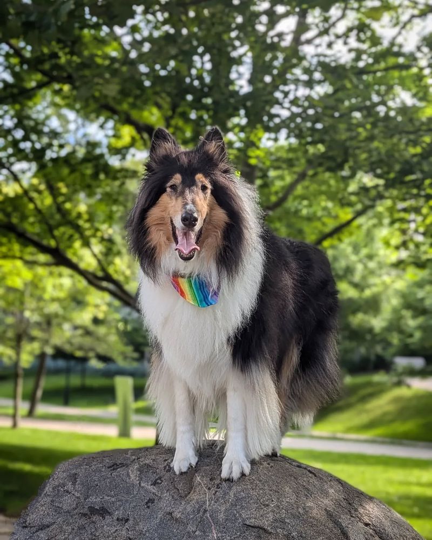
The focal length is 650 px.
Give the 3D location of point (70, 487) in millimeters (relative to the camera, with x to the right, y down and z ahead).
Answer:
(-1127, 1687, 5031)

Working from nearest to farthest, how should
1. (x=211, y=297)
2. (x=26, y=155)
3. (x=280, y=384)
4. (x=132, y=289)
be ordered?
(x=211, y=297)
(x=280, y=384)
(x=26, y=155)
(x=132, y=289)

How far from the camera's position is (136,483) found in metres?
4.87

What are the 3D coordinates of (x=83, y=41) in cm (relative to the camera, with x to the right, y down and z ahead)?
(-187, -323, 918)

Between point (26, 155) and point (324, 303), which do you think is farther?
point (26, 155)

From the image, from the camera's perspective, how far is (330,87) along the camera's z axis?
940cm

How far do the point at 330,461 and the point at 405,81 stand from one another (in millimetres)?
8975

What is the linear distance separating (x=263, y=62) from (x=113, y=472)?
5.73 metres

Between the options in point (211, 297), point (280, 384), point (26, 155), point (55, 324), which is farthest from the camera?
point (55, 324)

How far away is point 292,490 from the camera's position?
183 inches

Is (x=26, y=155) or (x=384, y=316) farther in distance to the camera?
(x=384, y=316)

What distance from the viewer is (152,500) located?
4.70 metres

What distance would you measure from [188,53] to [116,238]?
6.22 metres

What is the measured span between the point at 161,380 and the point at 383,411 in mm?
20153

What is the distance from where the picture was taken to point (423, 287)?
20.3m

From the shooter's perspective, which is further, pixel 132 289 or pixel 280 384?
pixel 132 289

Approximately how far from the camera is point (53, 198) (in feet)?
37.6

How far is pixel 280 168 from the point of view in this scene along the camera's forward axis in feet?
34.0

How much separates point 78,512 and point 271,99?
5.38 metres

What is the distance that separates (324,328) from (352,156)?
4170mm

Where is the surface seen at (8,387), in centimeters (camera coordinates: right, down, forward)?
(-1314, 743, 4112)

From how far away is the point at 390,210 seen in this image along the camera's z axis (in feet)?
36.4

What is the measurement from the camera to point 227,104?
27.0 feet
